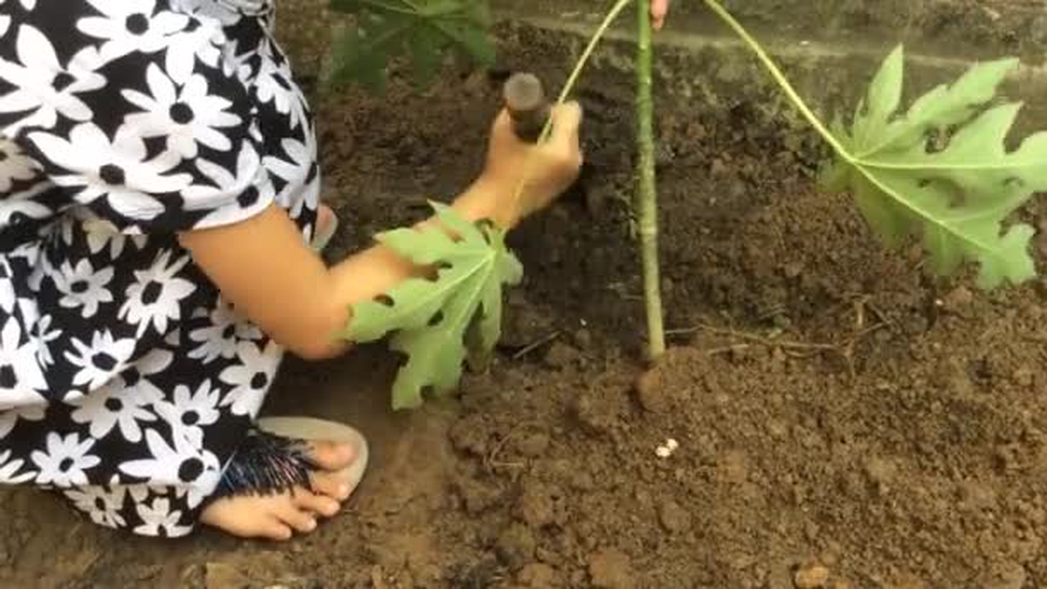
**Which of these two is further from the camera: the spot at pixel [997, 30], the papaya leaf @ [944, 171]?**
spot at pixel [997, 30]

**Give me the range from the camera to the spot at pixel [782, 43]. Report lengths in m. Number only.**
1.69

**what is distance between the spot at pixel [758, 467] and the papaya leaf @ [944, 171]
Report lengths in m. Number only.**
0.26

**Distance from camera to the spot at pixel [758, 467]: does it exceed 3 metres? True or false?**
false

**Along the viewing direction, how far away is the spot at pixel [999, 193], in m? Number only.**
1.37

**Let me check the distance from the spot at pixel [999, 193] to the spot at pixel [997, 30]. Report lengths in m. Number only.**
0.31

